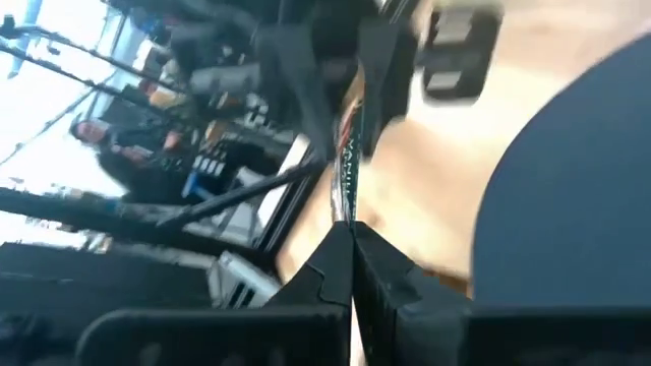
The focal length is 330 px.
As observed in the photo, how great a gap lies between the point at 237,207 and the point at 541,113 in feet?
1.62

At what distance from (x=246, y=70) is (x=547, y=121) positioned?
11.41 inches

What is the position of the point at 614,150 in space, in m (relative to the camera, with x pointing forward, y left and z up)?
(0.265, -0.236, 0.026)

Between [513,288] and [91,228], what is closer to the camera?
[513,288]

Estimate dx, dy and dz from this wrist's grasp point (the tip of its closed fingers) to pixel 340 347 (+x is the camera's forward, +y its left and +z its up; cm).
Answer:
(-7.4, 0.9, 0.1)

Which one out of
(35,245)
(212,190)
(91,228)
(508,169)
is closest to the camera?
(508,169)

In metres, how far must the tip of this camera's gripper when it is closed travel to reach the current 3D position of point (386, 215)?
0.36

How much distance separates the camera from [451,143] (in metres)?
0.41

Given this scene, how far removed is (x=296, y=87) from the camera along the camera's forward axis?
0.18m

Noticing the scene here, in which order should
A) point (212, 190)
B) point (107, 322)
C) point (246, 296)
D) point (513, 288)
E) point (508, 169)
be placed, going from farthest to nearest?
point (212, 190) > point (246, 296) > point (508, 169) > point (513, 288) > point (107, 322)

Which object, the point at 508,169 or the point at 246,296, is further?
the point at 246,296

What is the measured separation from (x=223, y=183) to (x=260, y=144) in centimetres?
32.8

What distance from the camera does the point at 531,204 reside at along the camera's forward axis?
0.997ft

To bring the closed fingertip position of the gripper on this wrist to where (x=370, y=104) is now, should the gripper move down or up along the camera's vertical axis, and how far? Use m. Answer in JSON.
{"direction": "up", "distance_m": 0.053}

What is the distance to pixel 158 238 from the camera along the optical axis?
572 mm

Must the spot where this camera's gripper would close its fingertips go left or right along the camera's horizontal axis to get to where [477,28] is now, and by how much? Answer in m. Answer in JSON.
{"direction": "right", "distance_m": 0.078}

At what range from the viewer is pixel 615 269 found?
240mm

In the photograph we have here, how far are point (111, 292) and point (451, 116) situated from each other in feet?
9.39

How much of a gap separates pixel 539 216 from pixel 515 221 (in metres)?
0.02

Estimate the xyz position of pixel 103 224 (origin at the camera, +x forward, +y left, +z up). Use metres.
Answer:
(0.529, 0.358, -0.067)

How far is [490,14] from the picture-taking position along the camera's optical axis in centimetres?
18.6

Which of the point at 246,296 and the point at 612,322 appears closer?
the point at 612,322

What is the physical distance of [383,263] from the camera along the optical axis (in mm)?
76

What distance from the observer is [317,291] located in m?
0.06

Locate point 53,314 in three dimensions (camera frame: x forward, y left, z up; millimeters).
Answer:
(2127, 1767, -860)

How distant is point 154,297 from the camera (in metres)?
2.63

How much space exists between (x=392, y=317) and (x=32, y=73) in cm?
280.7
